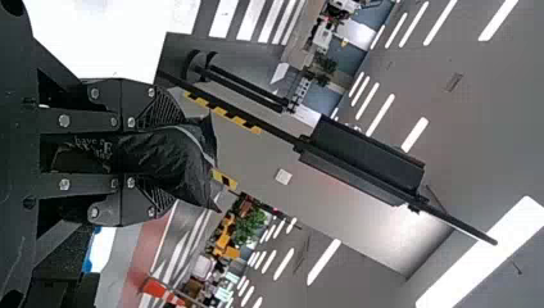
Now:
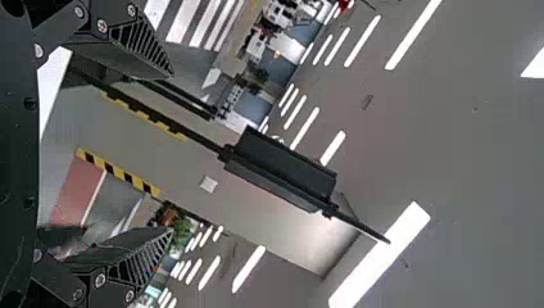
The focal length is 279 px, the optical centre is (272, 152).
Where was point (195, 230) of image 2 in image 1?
[269, 222]
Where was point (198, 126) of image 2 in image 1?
[271, 119]
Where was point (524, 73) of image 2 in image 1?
out of view
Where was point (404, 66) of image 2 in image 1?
[505, 33]
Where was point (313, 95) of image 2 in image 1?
[387, 82]
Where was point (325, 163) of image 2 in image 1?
[404, 153]
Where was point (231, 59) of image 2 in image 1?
[298, 52]
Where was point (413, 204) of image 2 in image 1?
[527, 200]
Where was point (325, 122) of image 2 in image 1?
[402, 109]
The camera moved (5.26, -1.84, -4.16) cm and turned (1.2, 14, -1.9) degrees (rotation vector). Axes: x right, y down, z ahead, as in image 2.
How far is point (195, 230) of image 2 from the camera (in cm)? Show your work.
Same point in image 1: (269, 222)
Lens distortion: small
Without the rotation = (269, 222) rotated by (-1.2, -14, 1.9) degrees = (196, 230)
Disparity in x = 196 - 195 = 1 px, too small to triangulate
Depth by eye: about 828.5 cm
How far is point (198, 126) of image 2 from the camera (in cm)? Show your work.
Same point in image 1: (271, 119)
Lens distortion: small
Without the rotation = (271, 119) rotated by (-1.2, -14, 1.9) degrees = (203, 123)
Disparity in x = 203 - 198 = 5 px, too small to triangulate
Depth by eye: about 246.2 cm
